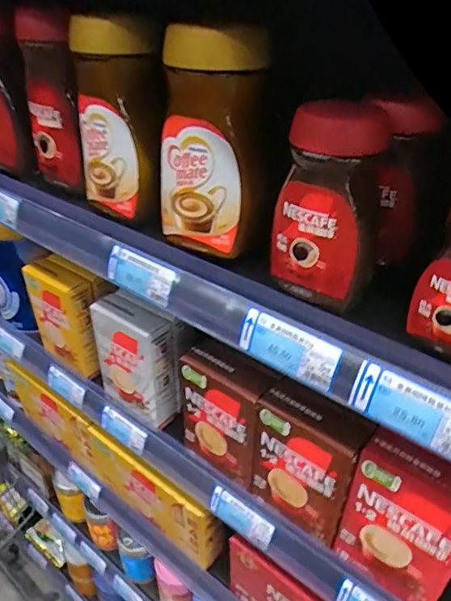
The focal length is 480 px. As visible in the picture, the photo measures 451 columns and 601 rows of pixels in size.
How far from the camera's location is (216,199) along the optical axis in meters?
0.388

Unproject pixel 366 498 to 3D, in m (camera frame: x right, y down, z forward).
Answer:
(0.124, 0.174, 0.422)

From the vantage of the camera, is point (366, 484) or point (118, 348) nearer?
point (366, 484)

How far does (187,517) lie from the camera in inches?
26.35

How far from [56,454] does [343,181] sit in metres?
0.813

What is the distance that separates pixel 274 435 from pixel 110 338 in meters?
0.241

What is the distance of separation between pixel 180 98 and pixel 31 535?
140.8cm

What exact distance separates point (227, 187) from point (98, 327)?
28.7 cm

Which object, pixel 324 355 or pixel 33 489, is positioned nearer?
pixel 324 355

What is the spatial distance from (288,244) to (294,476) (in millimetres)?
236

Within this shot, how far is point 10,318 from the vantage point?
785mm

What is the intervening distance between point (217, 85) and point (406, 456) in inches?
13.04

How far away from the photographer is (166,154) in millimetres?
395

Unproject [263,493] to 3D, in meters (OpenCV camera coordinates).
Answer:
(0.041, 0.206, 0.513)

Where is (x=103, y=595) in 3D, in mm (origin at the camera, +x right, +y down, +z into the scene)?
(-290, 701, 1139)

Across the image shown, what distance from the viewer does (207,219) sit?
0.396m

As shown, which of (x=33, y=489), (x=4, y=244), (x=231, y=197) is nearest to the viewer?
(x=231, y=197)

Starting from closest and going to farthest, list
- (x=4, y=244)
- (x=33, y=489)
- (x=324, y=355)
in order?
1. (x=324, y=355)
2. (x=4, y=244)
3. (x=33, y=489)

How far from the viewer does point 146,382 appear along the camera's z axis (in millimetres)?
572

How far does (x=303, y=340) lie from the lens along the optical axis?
0.360m

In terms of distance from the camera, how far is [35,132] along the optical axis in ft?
1.699

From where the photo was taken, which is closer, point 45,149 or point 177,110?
point 177,110

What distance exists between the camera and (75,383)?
69.7 centimetres
